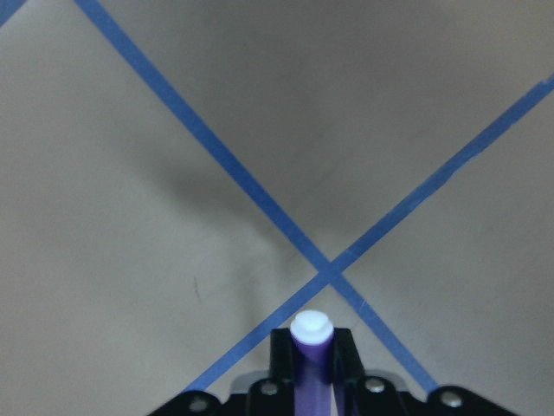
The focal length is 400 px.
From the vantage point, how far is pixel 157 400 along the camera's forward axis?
0.27m

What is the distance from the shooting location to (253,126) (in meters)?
0.24

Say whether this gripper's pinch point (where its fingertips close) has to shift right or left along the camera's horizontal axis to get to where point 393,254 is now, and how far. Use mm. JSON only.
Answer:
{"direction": "right", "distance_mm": 62}

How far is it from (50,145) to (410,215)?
0.737 ft

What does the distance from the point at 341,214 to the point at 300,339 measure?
0.401 feet

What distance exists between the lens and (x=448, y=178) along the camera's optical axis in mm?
256

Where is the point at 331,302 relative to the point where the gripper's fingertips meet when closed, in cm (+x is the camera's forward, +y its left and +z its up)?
(10.6, -2.2, -0.4)

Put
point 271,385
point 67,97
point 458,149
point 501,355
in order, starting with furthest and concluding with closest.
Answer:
point 501,355
point 458,149
point 67,97
point 271,385

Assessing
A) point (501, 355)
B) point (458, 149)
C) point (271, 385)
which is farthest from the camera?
point (501, 355)

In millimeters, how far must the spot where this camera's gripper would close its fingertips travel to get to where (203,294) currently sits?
116

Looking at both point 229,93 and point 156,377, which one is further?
point 156,377

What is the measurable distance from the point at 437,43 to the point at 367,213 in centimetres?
11.0

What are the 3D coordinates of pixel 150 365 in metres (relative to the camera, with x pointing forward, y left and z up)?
(0.265, 0.085, -0.103)

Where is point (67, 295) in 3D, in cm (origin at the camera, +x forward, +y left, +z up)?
(25.3, 13.4, -5.5)

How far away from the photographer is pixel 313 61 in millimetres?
238

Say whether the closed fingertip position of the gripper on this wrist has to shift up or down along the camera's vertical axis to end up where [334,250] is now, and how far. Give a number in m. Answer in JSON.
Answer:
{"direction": "up", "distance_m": 0.031}

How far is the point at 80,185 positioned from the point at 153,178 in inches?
1.71

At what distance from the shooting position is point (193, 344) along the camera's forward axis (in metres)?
0.27

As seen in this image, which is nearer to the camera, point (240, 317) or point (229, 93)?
point (229, 93)

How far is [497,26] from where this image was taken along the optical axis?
24.1 centimetres

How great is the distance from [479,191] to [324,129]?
0.11 m

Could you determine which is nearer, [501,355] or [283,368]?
[283,368]

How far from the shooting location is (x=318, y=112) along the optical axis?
0.798 feet

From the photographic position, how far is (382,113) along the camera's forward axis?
246mm

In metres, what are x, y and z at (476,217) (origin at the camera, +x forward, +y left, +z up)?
(0.262, -0.129, -0.005)

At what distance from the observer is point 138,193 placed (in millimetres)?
245

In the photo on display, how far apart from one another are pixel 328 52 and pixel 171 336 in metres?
0.20
